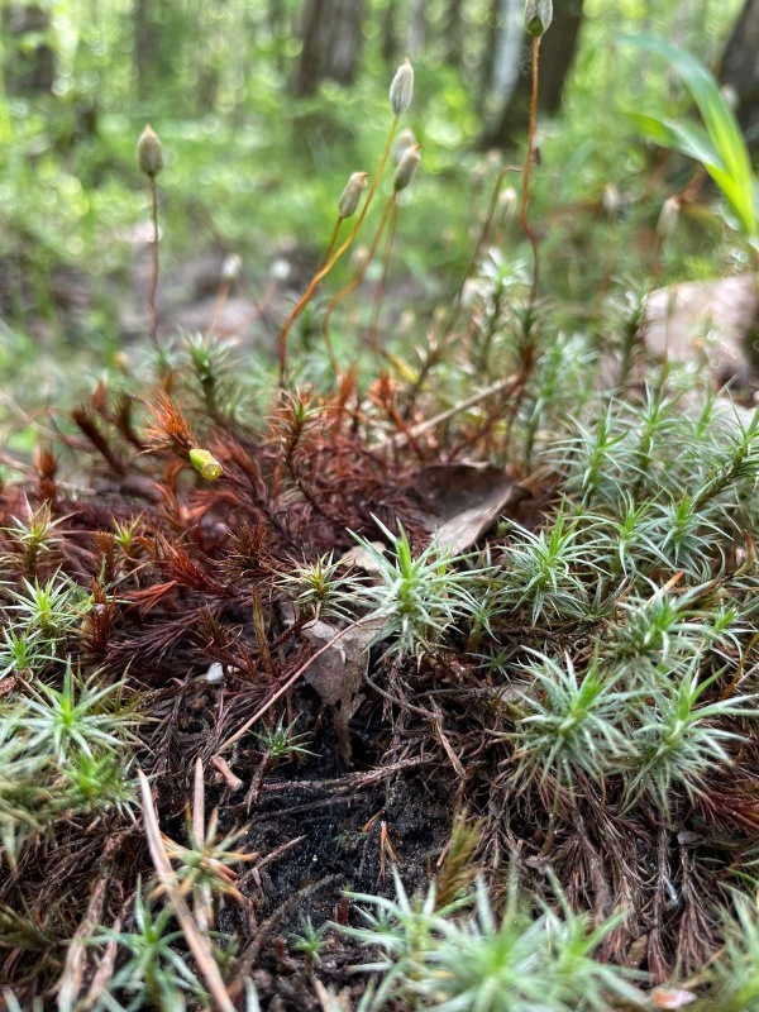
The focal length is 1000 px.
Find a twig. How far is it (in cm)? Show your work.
Position in the image: (268, 926)
Edge pixels: (229, 991), (327, 876)
Size in pixels = sqrt((327 - 229)^2 + (991 - 876)^2) = 151 px
Physical size: about 1.7 cm
Distance from the camera = focal length * physical size / size in pixels = 1000 * 1.7 / 151 = 11.3 cm
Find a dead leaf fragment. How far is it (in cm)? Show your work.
Position in the image: (339, 673)
Edge pixels: (334, 626), (345, 760)
Size in pixels = sqrt((345 - 334)^2 + (760 - 626)^2) = 134 px
Physical size: about 1.8 cm
Distance from the camera = focal length * physical size / size in pixels = 1000 * 1.8 / 134 = 13.4 cm
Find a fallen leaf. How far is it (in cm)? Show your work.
Position in the image: (466, 501)
Edge pixels: (428, 509), (525, 490)
Size in pixels = sqrt((525 - 428)^2 + (509 - 490)^2) = 99 px
Physical size: about 1.6 cm
Distance from the camera = focal length * physical size / size in pixels = 1000 * 1.6 / 99 = 16.2 cm
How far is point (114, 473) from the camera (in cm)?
16.5
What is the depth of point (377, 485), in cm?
15.4
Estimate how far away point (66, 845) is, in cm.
11.7
